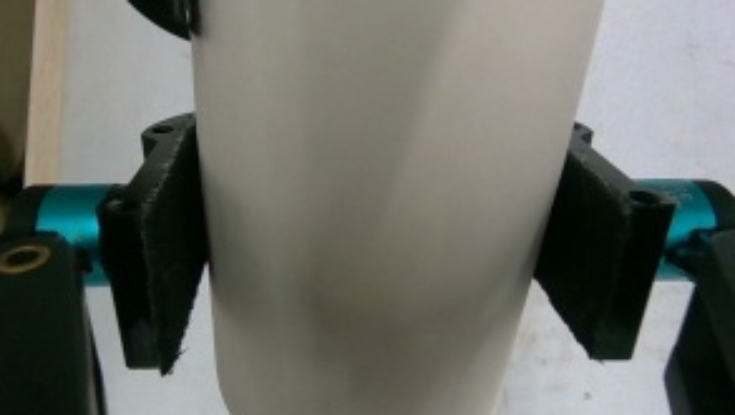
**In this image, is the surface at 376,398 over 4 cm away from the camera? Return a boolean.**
True

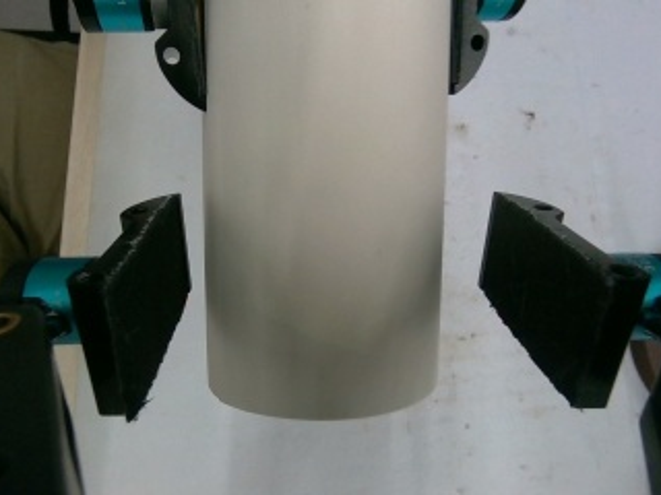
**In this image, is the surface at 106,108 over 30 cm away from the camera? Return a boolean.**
False

